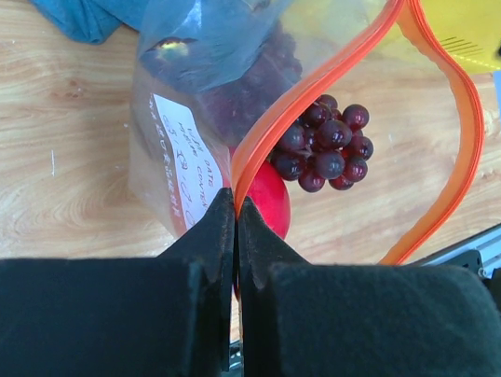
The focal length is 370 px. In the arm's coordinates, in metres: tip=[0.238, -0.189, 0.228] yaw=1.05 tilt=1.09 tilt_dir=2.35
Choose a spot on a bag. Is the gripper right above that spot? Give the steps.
Bag: at (363, 50)
Where the gripper would land: (132, 205)
Gap right in the picture ≈ 0.027 m
Gap up in the picture ≈ 0.054 m
Picture right, in the arm's axes = (cos(yaw), sin(yaw)) = (cos(1.05), sin(1.05)) = (0.498, 0.867)
Picture up, in the arm's axes = (-sin(yaw), cos(yaw)) = (-0.867, 0.498)
Move = gap right * picture right + gap up * picture up = 0.027 * (0.498, 0.867) + 0.054 * (-0.867, 0.498) = (-0.033, 0.050) m
Goal = tip + move = (0.238, -0.189) + (-0.033, 0.050) = (0.205, -0.139) m
Length of the move = sqrt((-0.033)^2 + 0.050^2) = 0.060 m
Lined up (within 0.02 m)? 0.060 >= 0.02, so no
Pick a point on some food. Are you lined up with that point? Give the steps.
Food: at (323, 147)
Where the gripper would land: (132, 205)
Gap right in the picture ≈ 0.083 m
Gap up in the picture ≈ 0.037 m
Picture right, in the arm's axes = (cos(yaw), sin(yaw)) = (cos(1.05), sin(1.05)) = (0.498, 0.867)
Picture up, in the arm's axes = (-sin(yaw), cos(yaw)) = (-0.867, 0.498)
Move = gap right * picture right + gap up * picture up = 0.083 * (0.498, 0.867) + 0.037 * (-0.867, 0.498) = (0.009, 0.090) m
Goal = tip + move = (0.238, -0.189) + (0.009, 0.090) = (0.247, -0.099) m
Length of the move = sqrt(0.009^2 + 0.090^2) = 0.090 m
Lined up (within 0.02 m)? 0.090 >= 0.02, so no
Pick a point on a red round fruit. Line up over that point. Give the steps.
Red round fruit: at (357, 167)
Where the gripper would land: (132, 205)
Gap right in the picture ≈ 0.107 m
Gap up in the picture ≈ 0.026 m
Picture right, in the arm's axes = (cos(yaw), sin(yaw)) = (cos(1.05), sin(1.05)) = (0.498, 0.867)
Picture up, in the arm's axes = (-sin(yaw), cos(yaw)) = (-0.867, 0.498)
Move = gap right * picture right + gap up * picture up = 0.107 * (0.498, 0.867) + 0.026 * (-0.867, 0.498) = (0.031, 0.106) m
Goal = tip + move = (0.238, -0.189) + (0.031, 0.106) = (0.269, -0.083) m
Length of the move = sqrt(0.031^2 + 0.106^2) = 0.110 m
Lined up before moving (within 0.02 m)? 0.110 >= 0.02, so no
